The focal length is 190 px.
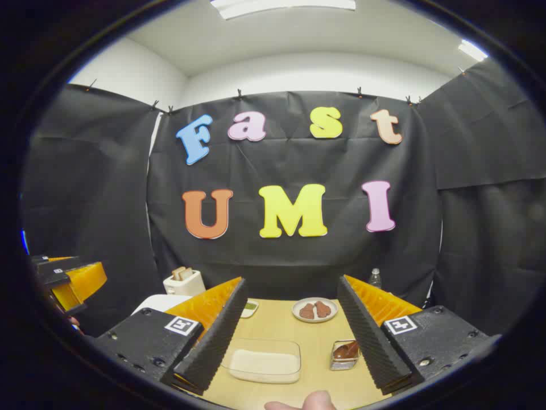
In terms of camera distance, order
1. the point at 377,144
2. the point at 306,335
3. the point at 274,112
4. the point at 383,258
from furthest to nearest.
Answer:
the point at 274,112 → the point at 377,144 → the point at 383,258 → the point at 306,335

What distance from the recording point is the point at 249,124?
1.051 metres

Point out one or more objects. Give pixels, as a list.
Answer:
- rectangular dish [264,361]
- small metal holder [345,354]

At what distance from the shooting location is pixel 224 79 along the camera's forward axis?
51.94 inches

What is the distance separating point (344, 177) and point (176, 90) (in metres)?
1.709

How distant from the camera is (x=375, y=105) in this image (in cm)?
98.8

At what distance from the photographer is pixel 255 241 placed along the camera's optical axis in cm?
98.2

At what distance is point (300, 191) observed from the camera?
3.280ft

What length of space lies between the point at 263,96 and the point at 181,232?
1.147 m

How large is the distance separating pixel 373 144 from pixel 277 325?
1210 mm

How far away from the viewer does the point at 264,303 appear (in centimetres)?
80.1

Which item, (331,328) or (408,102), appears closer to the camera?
(331,328)

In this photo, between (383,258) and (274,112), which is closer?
(383,258)

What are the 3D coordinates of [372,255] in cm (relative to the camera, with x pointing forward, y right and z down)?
(86.4, 53.9, 31.5)

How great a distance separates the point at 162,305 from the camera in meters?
0.461

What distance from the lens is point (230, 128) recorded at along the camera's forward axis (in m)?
1.057

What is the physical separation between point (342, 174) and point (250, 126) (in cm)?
65.6

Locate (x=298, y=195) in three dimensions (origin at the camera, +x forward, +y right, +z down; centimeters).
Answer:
(99.7, 14.1, -6.2)
